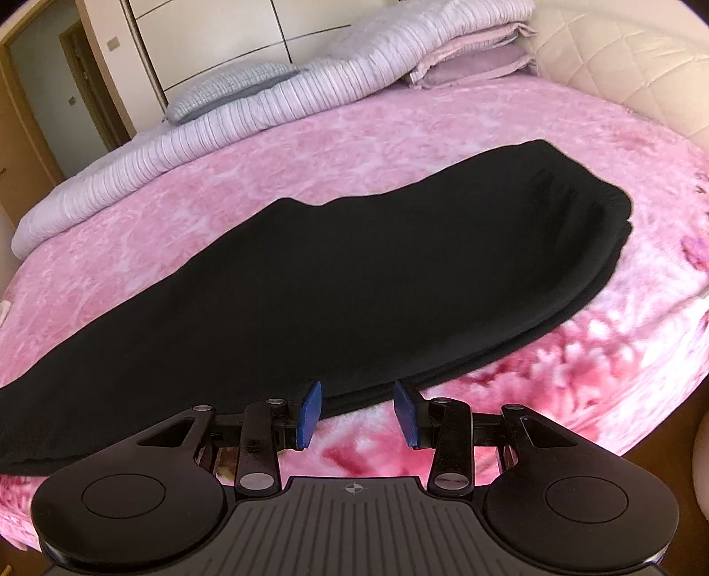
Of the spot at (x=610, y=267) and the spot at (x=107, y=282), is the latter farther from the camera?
Yes.
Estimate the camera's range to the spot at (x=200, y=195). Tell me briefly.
The estimated depth of the spot at (x=200, y=195) from the camera is 0.580 meters.
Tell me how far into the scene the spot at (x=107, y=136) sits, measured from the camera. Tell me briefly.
The camera sees the spot at (x=107, y=136) at a depth of 2.456 meters.
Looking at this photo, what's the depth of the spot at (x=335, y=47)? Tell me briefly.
Looking through the camera, the spot at (x=335, y=47) is about 1.040 meters away.
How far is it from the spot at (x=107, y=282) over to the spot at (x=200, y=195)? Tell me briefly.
Taking depth into account, the spot at (x=107, y=282) and the spot at (x=200, y=195) are 0.250 meters apart.
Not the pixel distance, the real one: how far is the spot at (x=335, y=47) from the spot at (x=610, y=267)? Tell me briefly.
Straight-line distance, the spot at (x=335, y=47) to the spot at (x=610, y=267): 1.336 meters.
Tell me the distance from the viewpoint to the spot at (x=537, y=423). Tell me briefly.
Relative to the camera, the spot at (x=537, y=423) sits at a depth of 0.074 meters.
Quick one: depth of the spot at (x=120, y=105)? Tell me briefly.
Seen from the camera, the spot at (x=120, y=105) lies at a depth of 1.545 meters.
